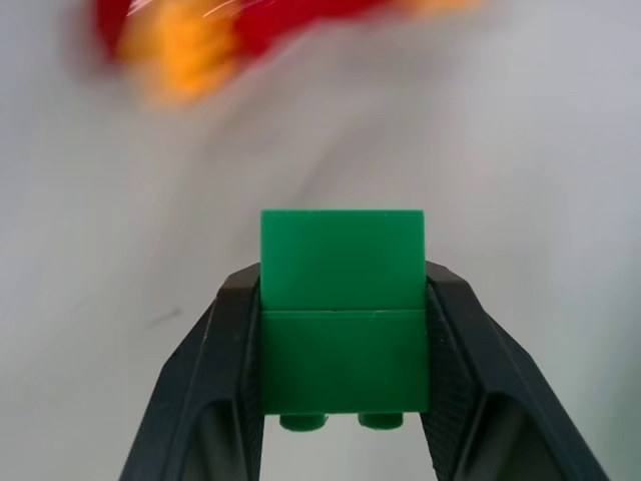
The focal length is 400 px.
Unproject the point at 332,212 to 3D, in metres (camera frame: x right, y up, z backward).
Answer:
(0.003, 0.005, -0.079)

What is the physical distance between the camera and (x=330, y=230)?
0.078 metres

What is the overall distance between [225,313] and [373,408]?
1.30 inches

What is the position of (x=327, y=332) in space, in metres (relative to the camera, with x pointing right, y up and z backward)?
(0.002, -0.018, -0.076)

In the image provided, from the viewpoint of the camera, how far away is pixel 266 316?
0.076 metres

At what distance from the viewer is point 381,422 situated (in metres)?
0.076

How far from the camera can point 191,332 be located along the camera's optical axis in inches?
2.67

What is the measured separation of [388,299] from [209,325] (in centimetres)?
3.3

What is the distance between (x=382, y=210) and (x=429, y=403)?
0.038 meters

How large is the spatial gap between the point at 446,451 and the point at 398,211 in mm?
44

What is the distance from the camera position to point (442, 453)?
0.229 feet

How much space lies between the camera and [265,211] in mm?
79

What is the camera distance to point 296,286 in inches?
3.02

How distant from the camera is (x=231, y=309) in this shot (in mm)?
73
